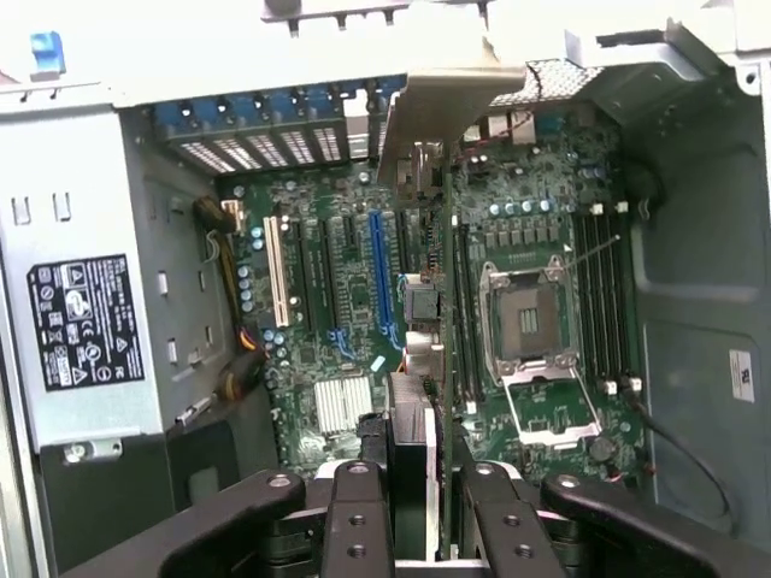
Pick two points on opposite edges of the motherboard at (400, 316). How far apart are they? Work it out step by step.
Real span ≈ 30.6 cm
Endpoints: (261, 334), (632, 288)
Span in pixels = √((632 − 261)² + (334 − 288)²) = 374 px
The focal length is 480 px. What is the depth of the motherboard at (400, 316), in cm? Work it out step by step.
Distance = focal length × real span / span in pixels = 480 × 30.6 / 374 = 39.3 cm
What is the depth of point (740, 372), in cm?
28.9
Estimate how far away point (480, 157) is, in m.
0.38
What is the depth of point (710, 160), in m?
0.29
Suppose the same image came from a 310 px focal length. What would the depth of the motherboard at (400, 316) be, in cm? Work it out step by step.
Distance = focal length × real span / span in pixels = 310 × 30.6 / 374 = 25.4 cm
